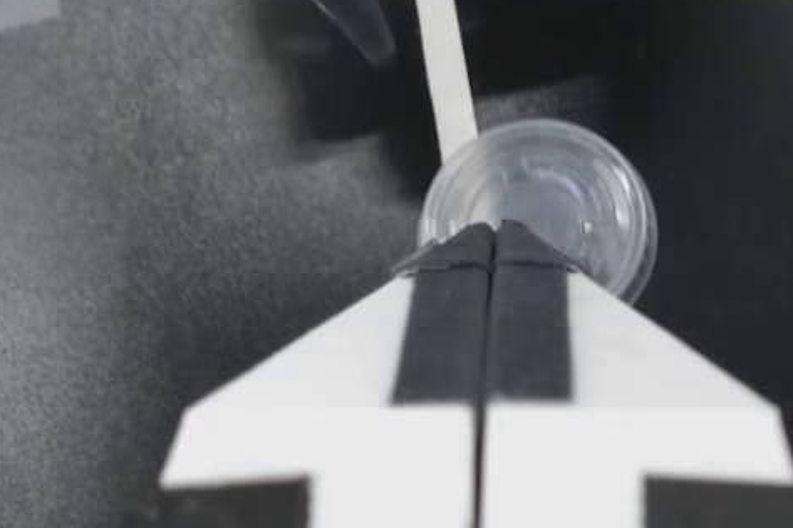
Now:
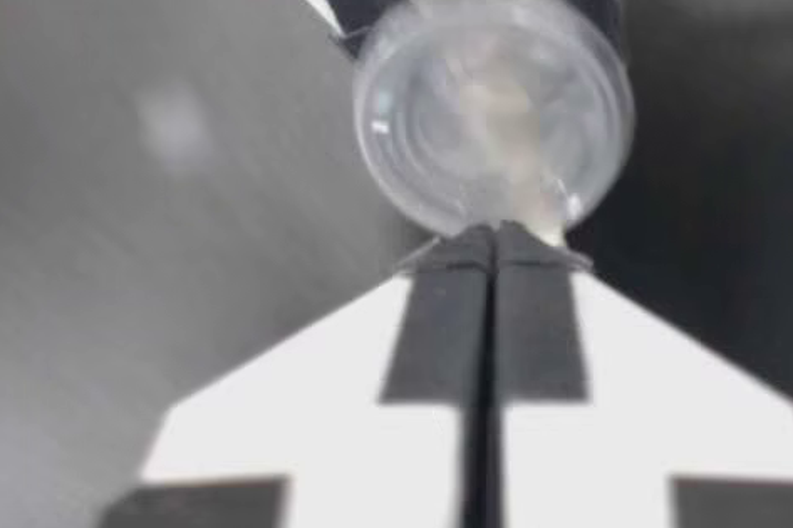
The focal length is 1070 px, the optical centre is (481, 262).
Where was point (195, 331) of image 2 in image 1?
[21, 247]
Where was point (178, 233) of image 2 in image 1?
[9, 119]
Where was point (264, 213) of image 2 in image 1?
[120, 110]
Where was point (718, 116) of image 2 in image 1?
[693, 72]
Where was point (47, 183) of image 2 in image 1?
out of view
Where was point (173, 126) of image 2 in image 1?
out of view
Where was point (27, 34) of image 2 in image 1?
out of view
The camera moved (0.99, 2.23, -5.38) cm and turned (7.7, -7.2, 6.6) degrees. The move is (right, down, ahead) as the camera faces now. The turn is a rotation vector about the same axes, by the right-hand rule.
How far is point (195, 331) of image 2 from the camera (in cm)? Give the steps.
In image 1: (21, 247)
Lens distortion: small
Without the rotation = (21, 247) rotated by (-7.7, 7.2, -6.6) degrees = (178, 433)
Disparity in y = 433 - 331 = 102 px
Pixels from centre = 433 - 262 = 171 px
Depth = (focal length × move down - pixels from centre × move ahead) / disparity = (1070 × 2.23 - 171 × (-5.38)) / 102 = (2386.1 - (-919.98)) / 102 = 3306.08 / 102 = 32.4 cm
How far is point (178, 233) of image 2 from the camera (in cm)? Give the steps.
In image 1: (9, 119)
Lens distortion: small
Without the rotation = (9, 119) rotated by (-7.7, 7.2, -6.6) degrees = (160, 311)
Disparity in y = 311 - 233 = 78 px
Pixels from centre = 311 - 262 = 49 px
Depth = (focal length × move down - pixels from centre × move ahead) / disparity = (1070 × 2.23 - 49 × (-5.38)) / 78 = (2386.1 - (-263.62)) / 78 = 2649.72 / 78 = 34.0 cm
